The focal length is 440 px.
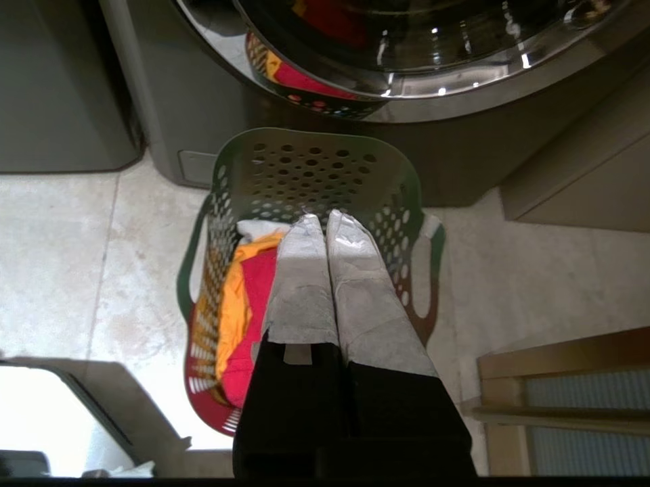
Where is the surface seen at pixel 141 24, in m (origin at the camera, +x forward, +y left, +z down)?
(0.466, 0.203, -0.243)

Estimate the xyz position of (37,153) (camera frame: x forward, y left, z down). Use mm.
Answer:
(719, 501, -158)

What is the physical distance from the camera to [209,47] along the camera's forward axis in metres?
0.487

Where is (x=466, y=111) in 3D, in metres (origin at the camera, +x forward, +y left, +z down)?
(0.592, -0.185, -0.174)

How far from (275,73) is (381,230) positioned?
0.289m

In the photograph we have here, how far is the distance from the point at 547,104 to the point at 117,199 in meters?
0.731

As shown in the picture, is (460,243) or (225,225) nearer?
(225,225)

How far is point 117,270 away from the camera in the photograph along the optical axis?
76.3 centimetres

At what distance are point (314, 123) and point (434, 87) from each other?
166mm

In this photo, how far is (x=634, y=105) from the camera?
2.157 feet

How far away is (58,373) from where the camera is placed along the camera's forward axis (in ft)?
1.641

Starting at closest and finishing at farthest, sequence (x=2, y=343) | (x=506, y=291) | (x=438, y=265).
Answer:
(x=438, y=265), (x=2, y=343), (x=506, y=291)

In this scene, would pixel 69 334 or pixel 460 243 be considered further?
pixel 460 243

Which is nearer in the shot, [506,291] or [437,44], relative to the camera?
[437,44]

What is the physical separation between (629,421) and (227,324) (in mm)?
505

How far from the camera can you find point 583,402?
57.3cm

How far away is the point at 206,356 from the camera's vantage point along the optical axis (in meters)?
0.581

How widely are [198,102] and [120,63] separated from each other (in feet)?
0.367

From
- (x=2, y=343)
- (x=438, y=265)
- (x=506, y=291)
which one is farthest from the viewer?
(x=506, y=291)

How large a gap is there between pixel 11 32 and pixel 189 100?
0.219 metres

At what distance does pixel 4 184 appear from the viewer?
2.540 feet

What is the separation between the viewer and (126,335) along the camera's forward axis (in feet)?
2.397

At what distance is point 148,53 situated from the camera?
1.656 ft
